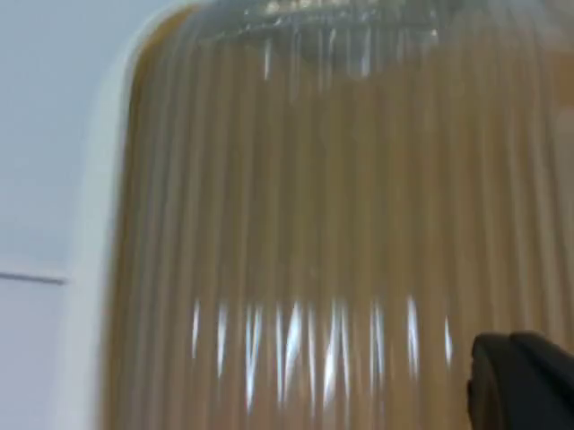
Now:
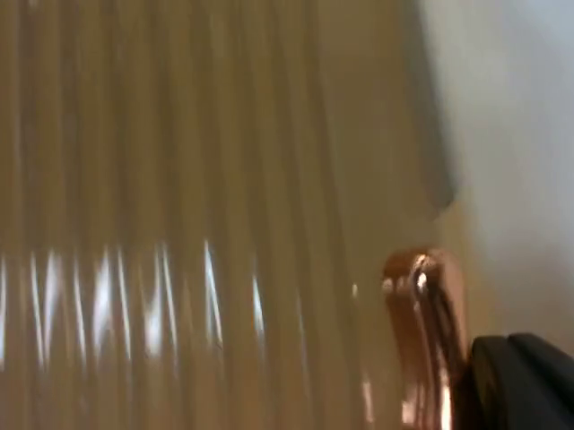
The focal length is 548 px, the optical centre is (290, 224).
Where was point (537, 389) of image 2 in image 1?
on the gripper
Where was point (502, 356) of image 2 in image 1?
on the gripper
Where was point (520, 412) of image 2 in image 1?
on the gripper
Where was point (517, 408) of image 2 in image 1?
on the gripper
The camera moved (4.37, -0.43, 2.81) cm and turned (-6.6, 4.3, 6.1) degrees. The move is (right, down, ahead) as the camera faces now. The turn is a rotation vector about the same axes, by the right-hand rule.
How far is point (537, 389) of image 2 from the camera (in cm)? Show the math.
Same point in image 1: it moves with the camera, so can't triangulate
Depth ≈ 9.2 cm
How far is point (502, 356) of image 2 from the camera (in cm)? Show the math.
Same point in image 1: it moves with the camera, so can't triangulate
Depth ≈ 10.5 cm
